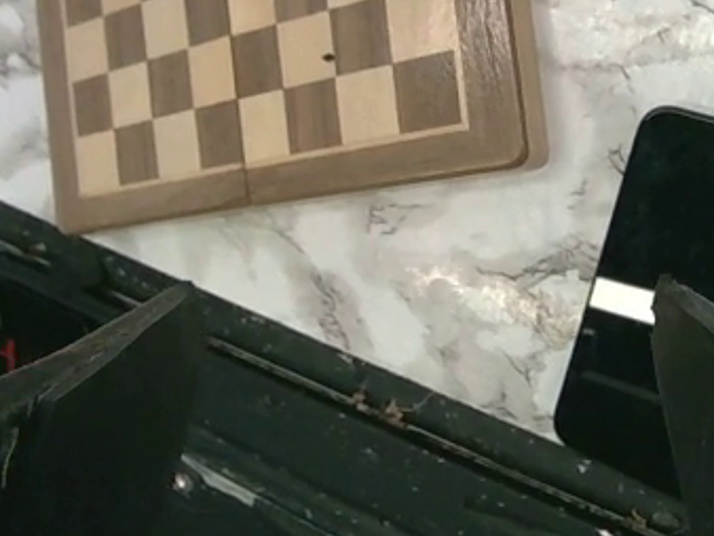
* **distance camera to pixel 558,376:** 35 cm
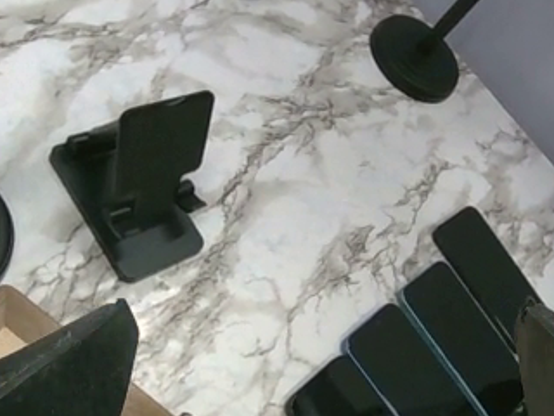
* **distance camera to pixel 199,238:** 52 cm
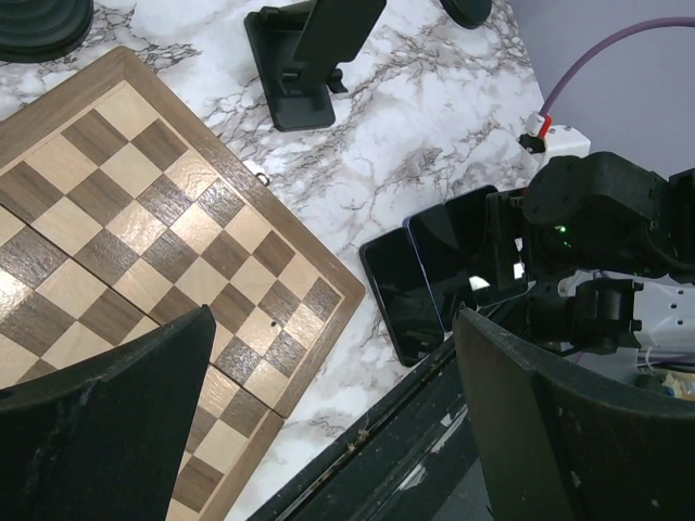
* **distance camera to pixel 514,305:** 60 cm
